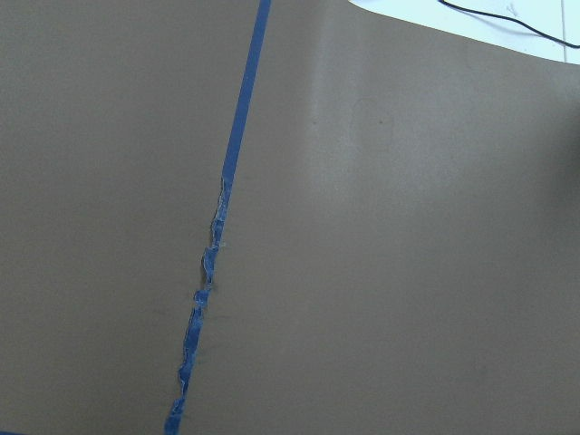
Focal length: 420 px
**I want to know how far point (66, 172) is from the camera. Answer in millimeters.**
315mm or so.

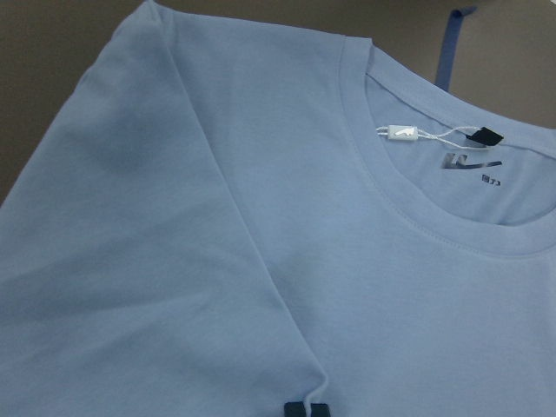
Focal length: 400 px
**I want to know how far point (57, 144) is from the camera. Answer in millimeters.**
190mm or so.

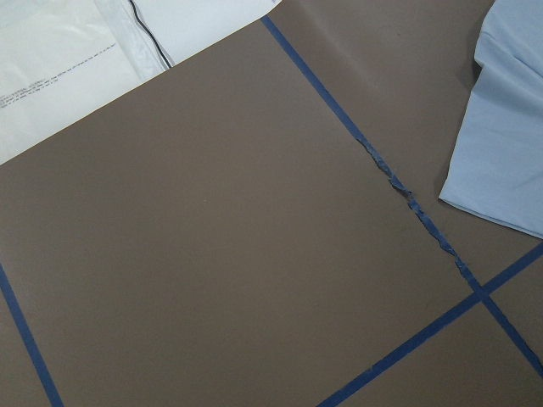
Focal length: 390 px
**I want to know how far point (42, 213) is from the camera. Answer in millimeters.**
429mm or so.

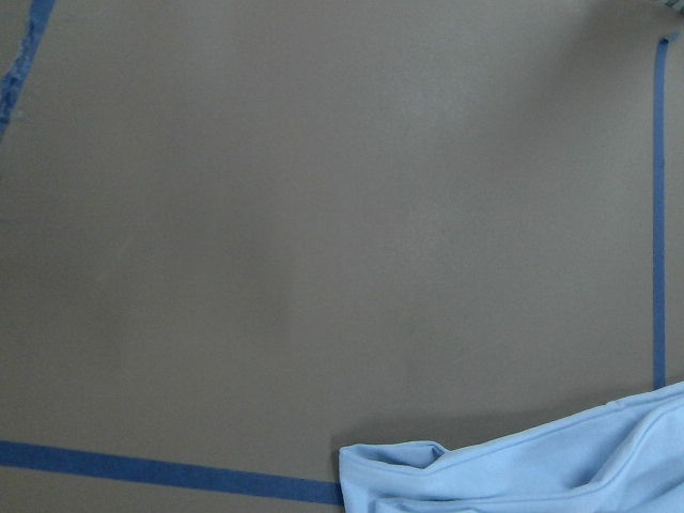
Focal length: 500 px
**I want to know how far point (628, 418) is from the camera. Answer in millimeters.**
302mm or so.

